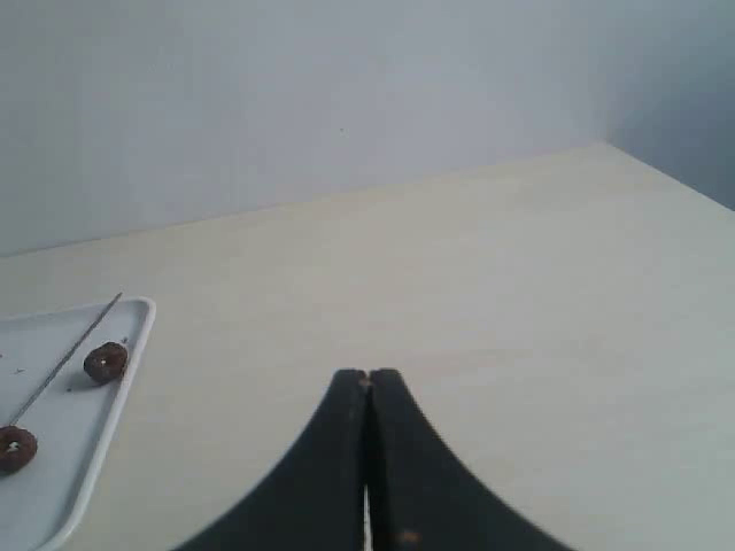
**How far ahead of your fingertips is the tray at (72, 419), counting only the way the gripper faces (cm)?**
23.6 cm

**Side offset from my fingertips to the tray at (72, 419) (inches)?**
8.0 in to the left

